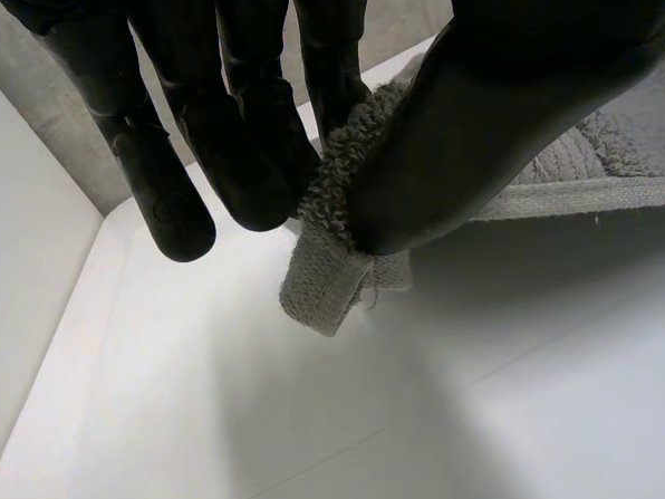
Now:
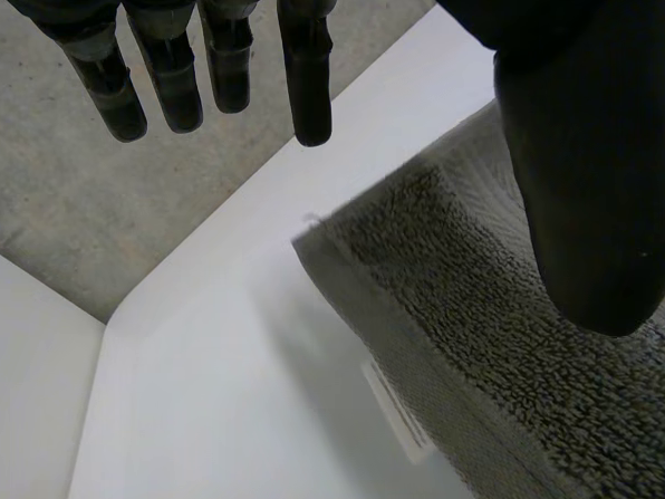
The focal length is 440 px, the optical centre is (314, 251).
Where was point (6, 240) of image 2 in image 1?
[41, 124]
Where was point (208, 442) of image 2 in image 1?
[181, 285]
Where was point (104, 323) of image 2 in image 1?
[102, 215]
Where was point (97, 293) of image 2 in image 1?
[103, 190]
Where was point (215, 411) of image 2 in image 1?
[190, 270]
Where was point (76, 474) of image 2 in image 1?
[69, 305]
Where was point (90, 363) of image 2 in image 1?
[88, 240]
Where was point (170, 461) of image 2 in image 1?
[150, 295]
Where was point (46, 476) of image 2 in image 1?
[48, 297]
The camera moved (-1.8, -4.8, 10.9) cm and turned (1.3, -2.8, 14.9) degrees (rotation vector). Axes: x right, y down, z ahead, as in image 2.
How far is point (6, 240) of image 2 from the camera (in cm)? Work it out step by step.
In image 1: (41, 124)
Lens distortion: small
Corrected for the turn = (41, 124) rotated by (-1.3, 2.8, -14.9) degrees = (50, 207)
Disparity in x = 50 - 6 = 44 px
Pixels from centre = 50 - 314 = -264 px
Depth = (focal length × move right - pixels from centre × move ahead) / disparity = (440 × (-1.8) - (-264) × 10.9) / 44 = (-792 - (-2877.6)) / 44 = 2085.6 / 44 = 47.4 cm
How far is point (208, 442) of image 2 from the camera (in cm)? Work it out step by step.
In image 1: (181, 285)
Lens distortion: small
Corrected for the turn = (181, 285) rotated by (-1.3, 2.8, -14.9) degrees = (218, 324)
Disparity in y = 324 - 442 = -118 px
Pixels from centre = 324 - 251 = 73 px
Depth = (focal length × move down - pixels from centre × move ahead) / disparity = (440 × (-4.8) - 73 × 10.9) / (-118) = (-2112 - 795.7) / (-118) = -2907.7 / (-118) = 24.6 cm
